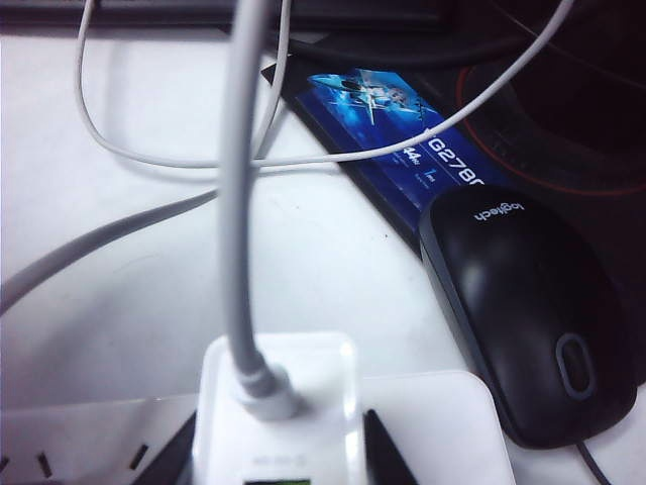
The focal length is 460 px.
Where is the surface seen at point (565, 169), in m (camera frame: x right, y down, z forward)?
(0.106, -0.032, 0.207)

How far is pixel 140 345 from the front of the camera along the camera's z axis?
0.579 feet

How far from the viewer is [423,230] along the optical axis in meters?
0.176

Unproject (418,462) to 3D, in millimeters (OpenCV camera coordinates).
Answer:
(25, 63, 131)

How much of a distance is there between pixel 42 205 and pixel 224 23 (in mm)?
130

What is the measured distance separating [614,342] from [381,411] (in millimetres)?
83

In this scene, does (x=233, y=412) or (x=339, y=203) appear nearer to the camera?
(x=233, y=412)

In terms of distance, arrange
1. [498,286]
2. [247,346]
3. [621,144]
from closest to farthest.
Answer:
[247,346], [498,286], [621,144]

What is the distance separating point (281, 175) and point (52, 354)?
11.7cm

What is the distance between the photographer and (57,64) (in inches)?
9.57

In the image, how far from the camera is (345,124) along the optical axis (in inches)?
8.54

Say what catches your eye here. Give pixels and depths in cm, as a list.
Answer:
- black mouse [525,314]: 15.0 cm
- white charger [275,405]: 8.3 cm

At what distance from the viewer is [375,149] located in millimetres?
210

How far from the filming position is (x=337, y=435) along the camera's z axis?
8.7cm

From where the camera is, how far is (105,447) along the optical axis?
0.134 meters

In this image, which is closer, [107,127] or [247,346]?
[247,346]

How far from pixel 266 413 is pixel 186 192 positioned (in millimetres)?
146

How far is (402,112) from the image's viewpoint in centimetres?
22.1
